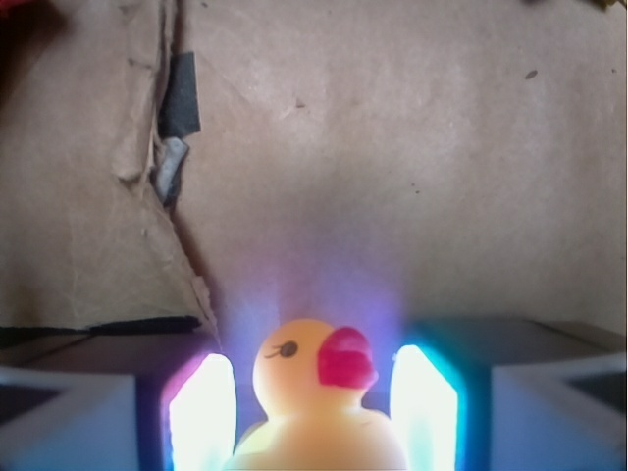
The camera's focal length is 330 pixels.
Along the camera's viewing axis, the spot at 186,303 is 63mm out.
The distance from the camera to the spot at 132,21 is 52mm.
Measured from the camera, the spot at 297,273 is 62mm away.
